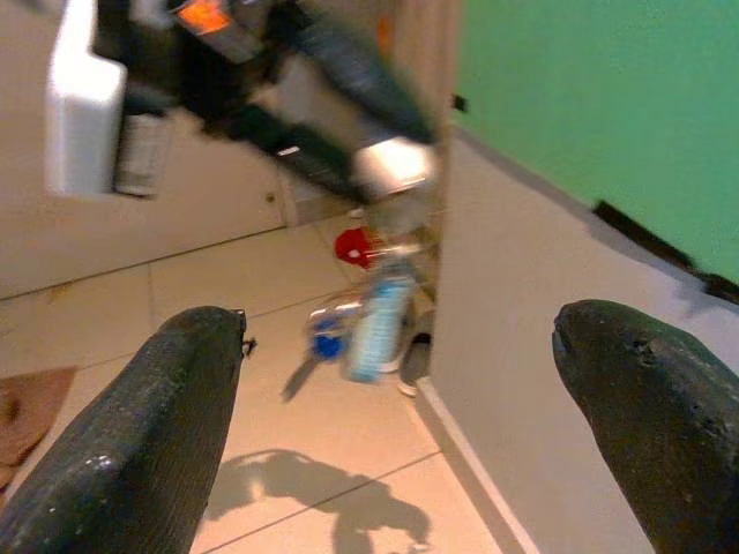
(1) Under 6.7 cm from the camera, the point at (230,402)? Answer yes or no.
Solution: No.
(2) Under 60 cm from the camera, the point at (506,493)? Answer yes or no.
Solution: No.
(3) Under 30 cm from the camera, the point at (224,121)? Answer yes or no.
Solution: Yes.
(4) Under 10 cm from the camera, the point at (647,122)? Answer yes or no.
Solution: No.
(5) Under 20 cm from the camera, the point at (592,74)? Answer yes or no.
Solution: No.
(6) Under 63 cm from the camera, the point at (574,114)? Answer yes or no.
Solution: Yes.
